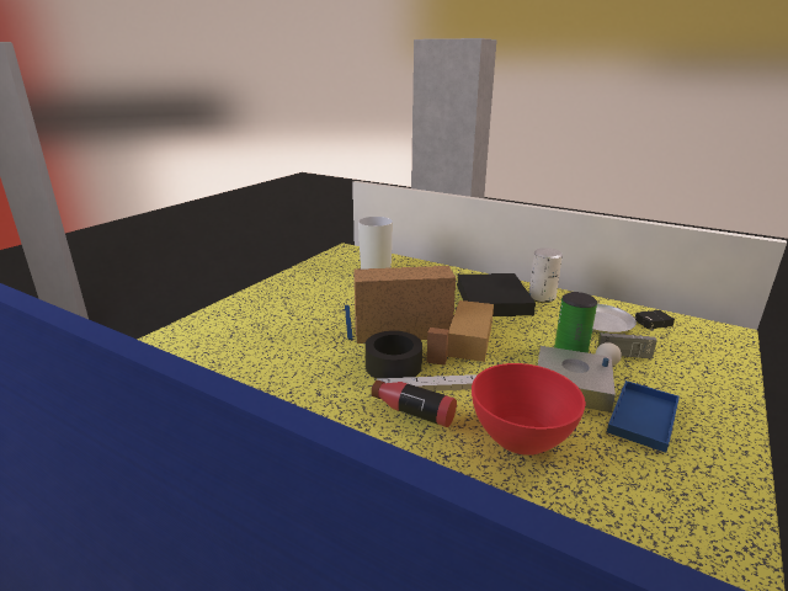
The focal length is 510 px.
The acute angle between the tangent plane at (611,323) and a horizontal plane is 0 deg.
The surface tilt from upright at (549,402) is 29 deg.
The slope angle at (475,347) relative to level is 90 deg.
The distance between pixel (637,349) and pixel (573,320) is 156 mm.
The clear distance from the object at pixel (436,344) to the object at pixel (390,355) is 11 mm.
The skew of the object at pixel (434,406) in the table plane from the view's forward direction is 62 deg.
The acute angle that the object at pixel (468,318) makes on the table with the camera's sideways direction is 75 deg.
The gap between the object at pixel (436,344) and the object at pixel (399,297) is 69 mm.
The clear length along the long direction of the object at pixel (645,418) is 138 mm.
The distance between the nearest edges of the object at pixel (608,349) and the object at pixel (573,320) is 16 mm.
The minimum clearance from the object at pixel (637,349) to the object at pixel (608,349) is 15 mm.
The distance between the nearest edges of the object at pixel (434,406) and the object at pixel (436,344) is 128 mm.
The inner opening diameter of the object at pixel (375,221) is 88 mm.
